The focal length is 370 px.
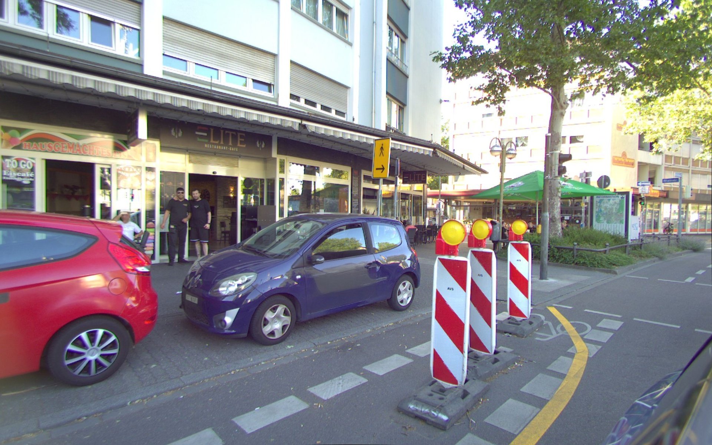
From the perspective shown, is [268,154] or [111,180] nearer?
[111,180]

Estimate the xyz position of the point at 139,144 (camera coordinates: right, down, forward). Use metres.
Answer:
(-4.83, -1.61, 8.40)

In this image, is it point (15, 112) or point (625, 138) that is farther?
point (625, 138)

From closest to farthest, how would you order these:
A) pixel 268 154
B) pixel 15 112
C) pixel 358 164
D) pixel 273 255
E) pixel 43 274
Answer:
pixel 43 274 < pixel 273 255 < pixel 15 112 < pixel 268 154 < pixel 358 164

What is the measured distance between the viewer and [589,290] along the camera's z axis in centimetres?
752

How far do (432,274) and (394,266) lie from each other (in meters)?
3.53

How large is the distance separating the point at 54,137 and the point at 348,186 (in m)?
8.49

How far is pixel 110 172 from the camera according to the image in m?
8.06

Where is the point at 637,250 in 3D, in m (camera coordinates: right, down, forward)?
(9.66, 1.05, 12.43)

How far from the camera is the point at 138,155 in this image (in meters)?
8.46

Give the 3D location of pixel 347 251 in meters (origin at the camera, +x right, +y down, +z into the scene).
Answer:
(-0.06, 0.49, 5.69)

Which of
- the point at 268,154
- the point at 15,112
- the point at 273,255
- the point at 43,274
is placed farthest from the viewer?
the point at 268,154

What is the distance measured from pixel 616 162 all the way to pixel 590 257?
2395 centimetres

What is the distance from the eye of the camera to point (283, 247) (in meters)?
4.82

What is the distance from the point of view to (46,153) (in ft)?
24.2

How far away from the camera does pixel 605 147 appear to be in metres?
28.9

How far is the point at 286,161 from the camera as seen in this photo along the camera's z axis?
1102 centimetres

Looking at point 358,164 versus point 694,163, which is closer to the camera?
point 358,164

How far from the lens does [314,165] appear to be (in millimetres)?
12623

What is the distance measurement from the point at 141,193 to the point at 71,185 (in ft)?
19.0

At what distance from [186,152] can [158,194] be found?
1565mm

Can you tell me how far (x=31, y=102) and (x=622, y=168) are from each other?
35753 millimetres

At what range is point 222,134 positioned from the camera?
974 centimetres
